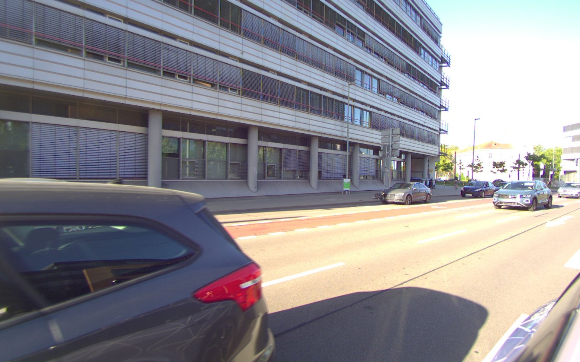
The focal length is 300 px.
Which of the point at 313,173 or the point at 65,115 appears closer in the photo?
the point at 65,115

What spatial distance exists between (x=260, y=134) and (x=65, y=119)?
10.5 metres

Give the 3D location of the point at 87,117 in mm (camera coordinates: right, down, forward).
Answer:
(-8597, -2489, 12946)

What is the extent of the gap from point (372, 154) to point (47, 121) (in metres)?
25.5

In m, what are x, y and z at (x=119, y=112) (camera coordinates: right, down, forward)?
(-7.67, -2.89, 13.83)

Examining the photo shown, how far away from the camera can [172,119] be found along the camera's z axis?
15.5 meters

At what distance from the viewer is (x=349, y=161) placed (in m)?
24.4

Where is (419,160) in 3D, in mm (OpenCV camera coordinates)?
(20463, -2432, 45916)

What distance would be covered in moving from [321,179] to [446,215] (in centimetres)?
1222

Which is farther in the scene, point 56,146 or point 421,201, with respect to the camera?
point 421,201

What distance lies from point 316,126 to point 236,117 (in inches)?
270

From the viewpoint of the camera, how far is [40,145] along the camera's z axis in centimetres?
1178

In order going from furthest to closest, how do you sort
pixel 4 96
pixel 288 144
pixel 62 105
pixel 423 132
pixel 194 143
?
pixel 423 132, pixel 288 144, pixel 194 143, pixel 62 105, pixel 4 96

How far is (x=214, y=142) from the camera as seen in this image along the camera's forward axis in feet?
57.8

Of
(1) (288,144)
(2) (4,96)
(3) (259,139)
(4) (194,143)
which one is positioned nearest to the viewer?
(2) (4,96)

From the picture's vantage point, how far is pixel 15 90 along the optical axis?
11.3 m

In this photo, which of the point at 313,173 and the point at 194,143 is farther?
the point at 313,173

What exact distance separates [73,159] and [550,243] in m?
16.2

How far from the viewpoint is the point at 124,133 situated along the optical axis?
545 inches

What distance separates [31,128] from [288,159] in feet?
46.0

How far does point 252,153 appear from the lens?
18.3 metres

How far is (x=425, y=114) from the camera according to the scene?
36992 millimetres

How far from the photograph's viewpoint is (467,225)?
9.83 m
